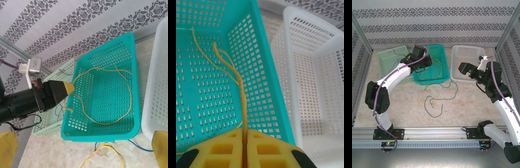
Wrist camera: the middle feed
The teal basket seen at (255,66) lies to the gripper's right.
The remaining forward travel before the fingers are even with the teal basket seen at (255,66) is 184 millimetres.
